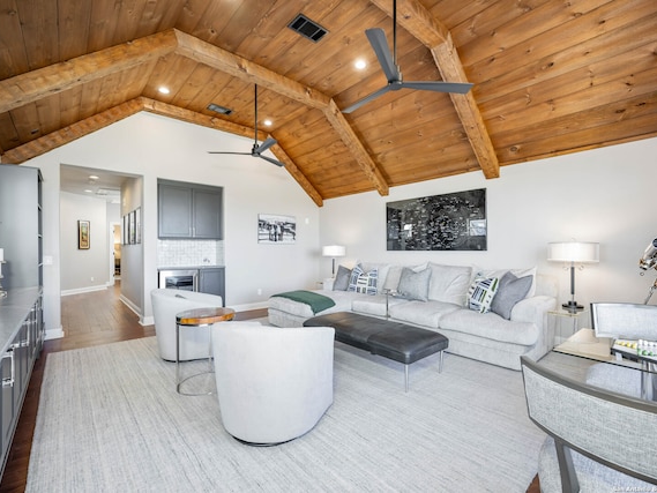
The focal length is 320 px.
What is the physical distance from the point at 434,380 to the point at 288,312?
2.36 m

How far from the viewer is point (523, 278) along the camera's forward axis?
11.9 ft

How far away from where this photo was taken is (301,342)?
6.64 feet

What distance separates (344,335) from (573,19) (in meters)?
3.57

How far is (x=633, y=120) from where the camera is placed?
3.27 metres

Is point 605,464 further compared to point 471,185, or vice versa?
point 471,185

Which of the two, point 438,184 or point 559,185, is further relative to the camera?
point 438,184

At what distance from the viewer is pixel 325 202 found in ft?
25.0

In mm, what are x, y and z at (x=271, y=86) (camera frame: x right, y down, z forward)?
(-741, -2125, 4272)

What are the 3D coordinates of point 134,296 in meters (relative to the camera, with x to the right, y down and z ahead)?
(-3.83, 0.99, 6.50)

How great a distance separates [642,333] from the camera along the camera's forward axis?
2.08 meters

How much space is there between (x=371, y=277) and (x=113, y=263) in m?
9.43

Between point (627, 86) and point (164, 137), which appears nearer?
point (627, 86)

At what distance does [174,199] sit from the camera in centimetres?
574

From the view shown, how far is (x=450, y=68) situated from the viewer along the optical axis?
11.1ft

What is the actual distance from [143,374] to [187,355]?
0.44 metres

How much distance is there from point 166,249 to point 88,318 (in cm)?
184

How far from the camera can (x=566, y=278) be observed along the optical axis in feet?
12.9

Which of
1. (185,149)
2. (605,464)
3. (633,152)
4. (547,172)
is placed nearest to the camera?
(605,464)

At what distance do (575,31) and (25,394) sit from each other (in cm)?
580

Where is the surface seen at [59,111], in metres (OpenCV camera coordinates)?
(-3.32, -1.67, 4.09)

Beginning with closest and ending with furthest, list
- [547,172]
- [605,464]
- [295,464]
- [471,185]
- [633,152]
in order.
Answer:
[605,464] < [295,464] < [633,152] < [547,172] < [471,185]

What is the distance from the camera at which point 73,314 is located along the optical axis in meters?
6.23
